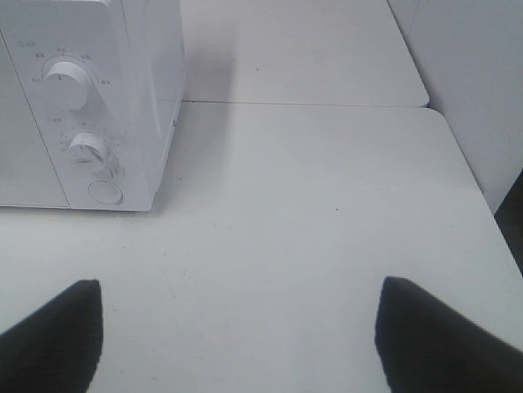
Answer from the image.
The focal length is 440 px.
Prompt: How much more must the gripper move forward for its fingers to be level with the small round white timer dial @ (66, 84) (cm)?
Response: Something like 27.8 cm.

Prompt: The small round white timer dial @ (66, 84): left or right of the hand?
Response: Left, I think.

